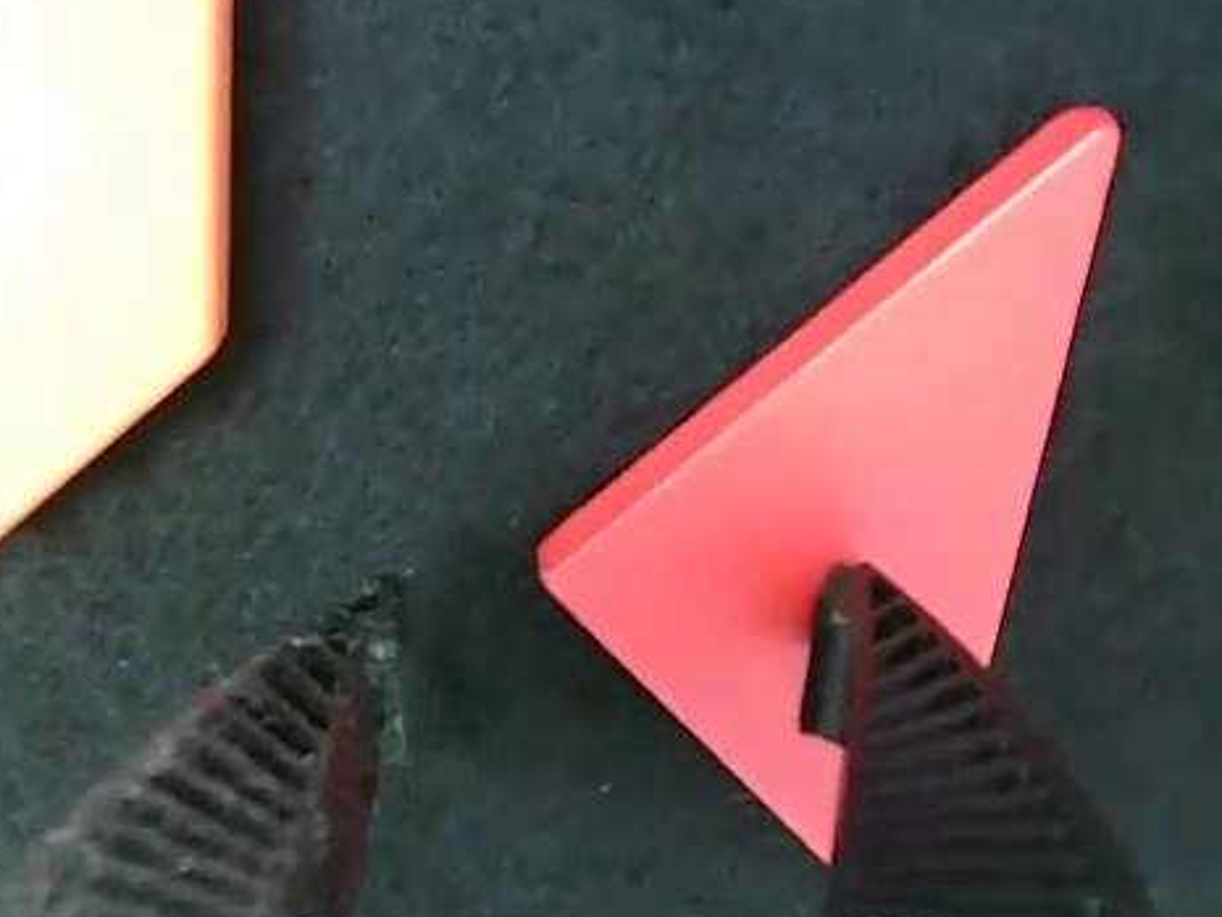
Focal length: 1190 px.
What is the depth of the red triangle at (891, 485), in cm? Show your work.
Real span ≈ 5.9 cm
Edges: (673, 710), (1084, 288)
Apparent span = √((1084 - 673)² + (710 - 288)²) = 589 px
Depth = focal length × real span / apparent span = 1190 × 5.9 / 589 = 11.9 cm
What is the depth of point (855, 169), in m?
0.11
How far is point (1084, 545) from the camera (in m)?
0.13
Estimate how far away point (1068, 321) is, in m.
0.12
